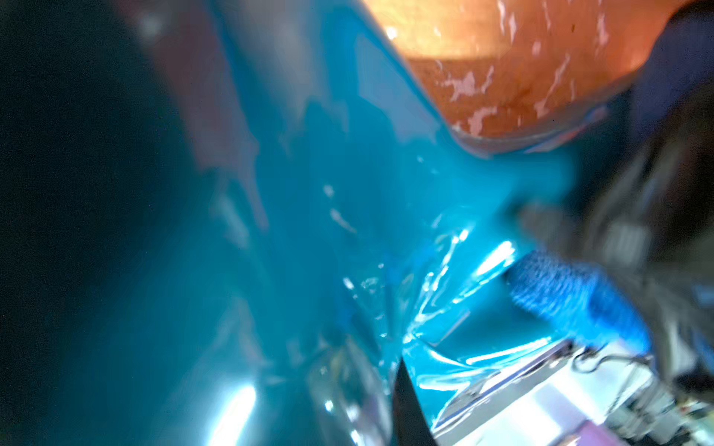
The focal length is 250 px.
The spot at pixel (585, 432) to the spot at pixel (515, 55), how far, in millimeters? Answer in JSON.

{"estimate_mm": 791}

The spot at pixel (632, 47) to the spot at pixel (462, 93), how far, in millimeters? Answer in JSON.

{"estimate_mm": 142}

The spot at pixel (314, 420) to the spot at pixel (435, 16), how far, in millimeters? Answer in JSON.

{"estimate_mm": 162}

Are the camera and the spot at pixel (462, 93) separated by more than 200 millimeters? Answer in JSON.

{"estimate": false}

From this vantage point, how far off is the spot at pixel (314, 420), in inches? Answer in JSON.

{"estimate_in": 3.8}

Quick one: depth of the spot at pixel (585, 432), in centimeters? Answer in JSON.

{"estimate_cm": 55.0}

